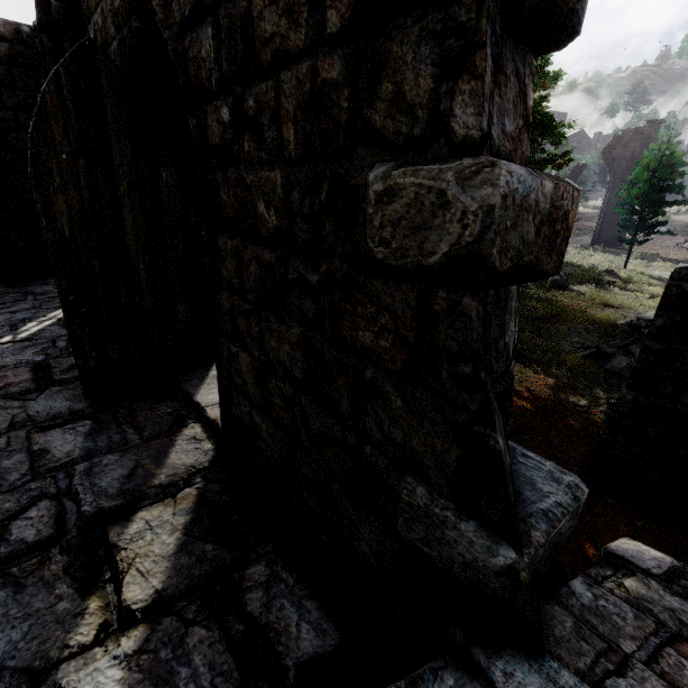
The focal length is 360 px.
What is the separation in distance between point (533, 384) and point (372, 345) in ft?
29.2

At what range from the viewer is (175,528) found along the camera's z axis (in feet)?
9.52

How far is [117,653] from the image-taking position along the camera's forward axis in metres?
2.10

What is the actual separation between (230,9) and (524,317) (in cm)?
1436

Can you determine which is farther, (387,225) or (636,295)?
(636,295)

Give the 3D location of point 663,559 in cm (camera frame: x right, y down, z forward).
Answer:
(187, 126, 212)

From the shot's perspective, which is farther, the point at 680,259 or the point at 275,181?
the point at 680,259

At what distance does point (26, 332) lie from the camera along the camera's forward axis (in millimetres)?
6300

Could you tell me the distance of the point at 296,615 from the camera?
235cm

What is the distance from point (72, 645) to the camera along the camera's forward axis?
2126 mm

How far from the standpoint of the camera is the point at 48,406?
434cm

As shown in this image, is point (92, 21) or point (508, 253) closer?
point (508, 253)

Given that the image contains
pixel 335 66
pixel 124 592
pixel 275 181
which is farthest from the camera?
pixel 124 592

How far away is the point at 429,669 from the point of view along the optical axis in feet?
4.56

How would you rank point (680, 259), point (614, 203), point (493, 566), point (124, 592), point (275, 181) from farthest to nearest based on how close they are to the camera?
point (614, 203) → point (680, 259) → point (124, 592) → point (275, 181) → point (493, 566)

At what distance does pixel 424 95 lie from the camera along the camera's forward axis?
51.4 inches

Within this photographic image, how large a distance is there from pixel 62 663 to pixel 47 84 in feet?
14.7

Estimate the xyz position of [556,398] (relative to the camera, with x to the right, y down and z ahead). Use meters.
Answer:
(5.13, 1.32, 8.69)

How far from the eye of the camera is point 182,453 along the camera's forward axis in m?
3.72

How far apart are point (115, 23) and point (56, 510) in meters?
5.10

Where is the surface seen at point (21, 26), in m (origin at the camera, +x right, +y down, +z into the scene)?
(-7.65, -7.56, 8.45)

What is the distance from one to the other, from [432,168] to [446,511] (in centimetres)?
143

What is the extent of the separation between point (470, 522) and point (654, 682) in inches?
33.5
